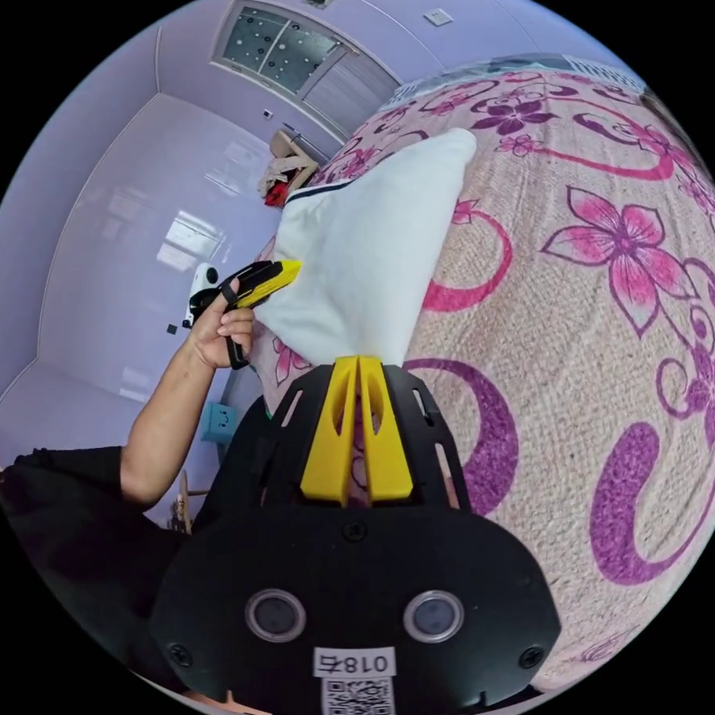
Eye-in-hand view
### Out of pixel <553, 430> and pixel <483, 426>, which is closer in?
That's pixel <553, 430>.

### depth of pixel <210, 243>
Use mm.
Looks like 1661 millimeters.

### Along the viewing direction, how far away is pixel <432, 276>? Use mm.
That's 160 millimeters.

### Depth of pixel <441, 424> from the viewer? Use mm.
Somewhere near 79 millimeters.

